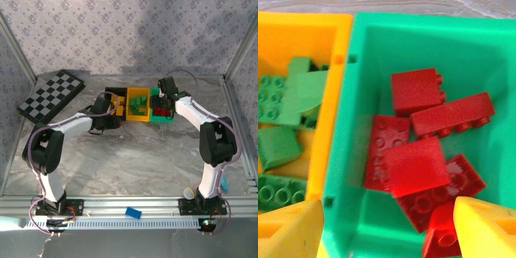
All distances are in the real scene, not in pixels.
The distance separating pixel 301,17 and pixel 441,51 is roughly 102 mm.
The distance separating pixel 303,88 and pixel 408,250 is roughly 147 mm.
The distance separating pixel 368,26 and pixel 313,183 is roughly 106 mm.
Pixel 408,250 is more remote from the camera than pixel 322,224 by 67 mm.
